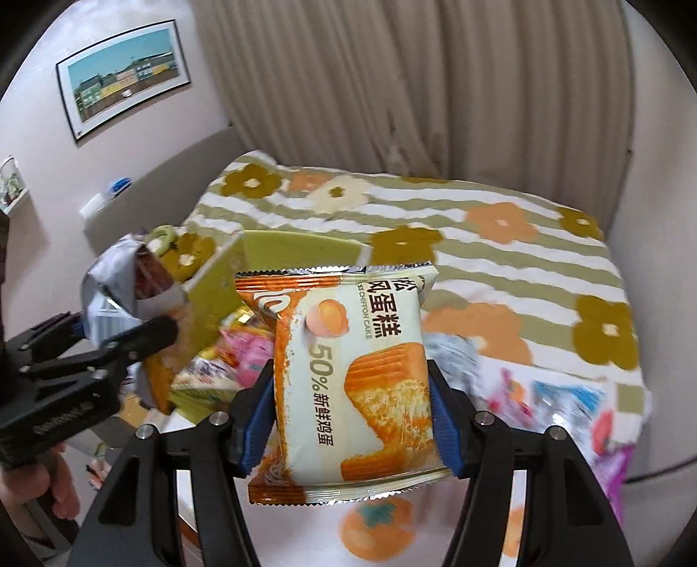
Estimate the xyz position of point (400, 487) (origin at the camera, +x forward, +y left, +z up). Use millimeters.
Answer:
(84, -20, -75)

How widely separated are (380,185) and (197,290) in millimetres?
900

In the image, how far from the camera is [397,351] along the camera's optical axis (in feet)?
0.312

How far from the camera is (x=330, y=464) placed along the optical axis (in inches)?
3.21

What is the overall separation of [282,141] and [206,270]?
1.251 meters

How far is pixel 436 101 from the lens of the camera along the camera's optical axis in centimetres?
85.4

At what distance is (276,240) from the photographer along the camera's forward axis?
419mm

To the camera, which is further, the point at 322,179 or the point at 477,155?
the point at 322,179

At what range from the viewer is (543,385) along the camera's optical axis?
282 mm

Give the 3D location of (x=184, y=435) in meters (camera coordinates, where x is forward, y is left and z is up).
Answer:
(0.063, 0.051, -0.043)

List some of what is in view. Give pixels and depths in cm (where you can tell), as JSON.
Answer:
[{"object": "white cloth", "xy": [436, 524]}, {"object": "orange cake pack", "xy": [353, 393], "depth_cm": 9.0}, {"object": "silver chip bag", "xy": [118, 288]}, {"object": "green box", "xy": [279, 253], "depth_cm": 43.1}]

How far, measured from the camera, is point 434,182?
39.69 inches

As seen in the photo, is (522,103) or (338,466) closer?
(338,466)

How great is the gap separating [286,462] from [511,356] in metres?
0.572

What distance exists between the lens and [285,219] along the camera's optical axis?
1.003m

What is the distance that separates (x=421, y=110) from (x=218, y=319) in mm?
1129

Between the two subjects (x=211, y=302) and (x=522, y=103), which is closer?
(x=211, y=302)

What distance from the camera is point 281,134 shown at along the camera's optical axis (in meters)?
1.267
